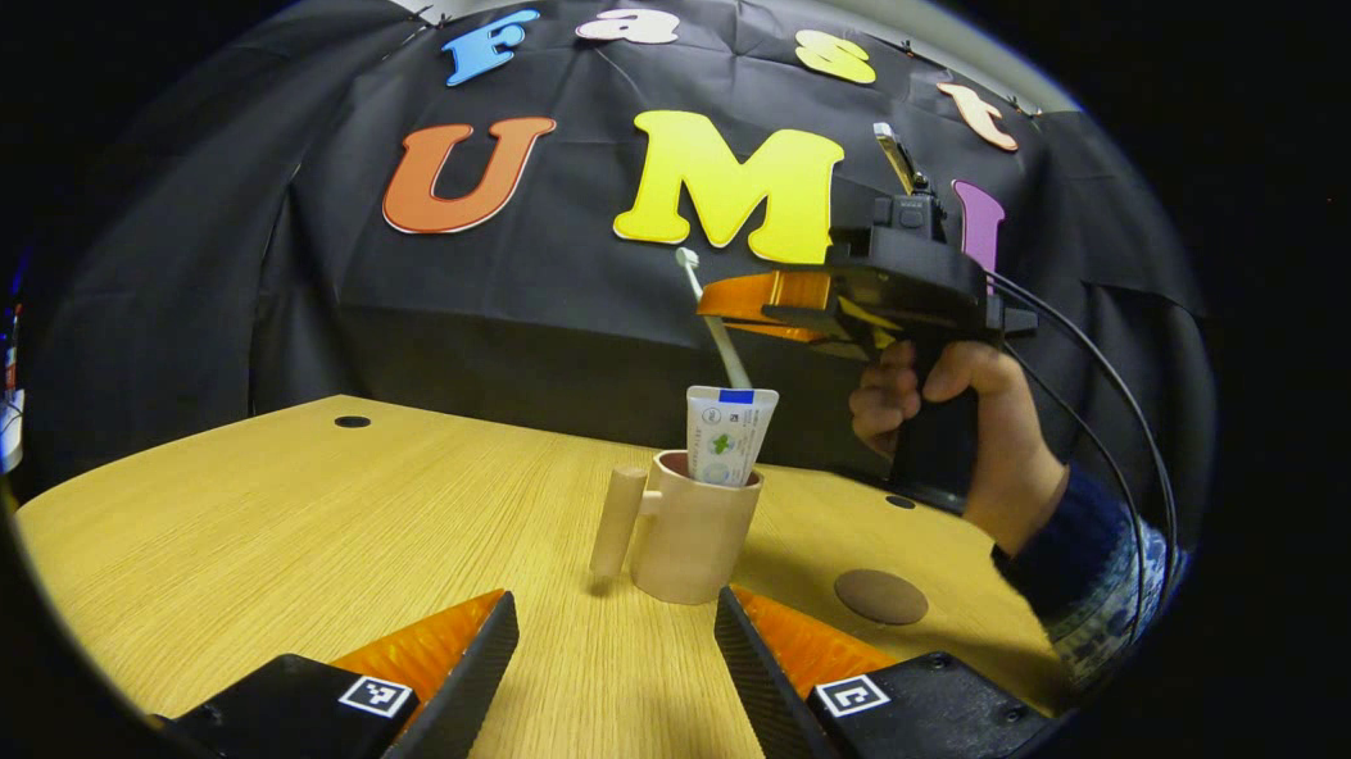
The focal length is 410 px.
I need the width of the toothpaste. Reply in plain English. Side to side, the width of the toothpaste is about 4.1cm.
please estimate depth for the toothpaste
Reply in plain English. From the viewpoint of this photo, the toothpaste is 20.3cm away.
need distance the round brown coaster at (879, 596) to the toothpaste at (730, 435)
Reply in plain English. The straight-line distance between the round brown coaster and the toothpaste is 21.9cm.
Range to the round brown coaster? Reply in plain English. The depth of the round brown coaster is 25.3cm.
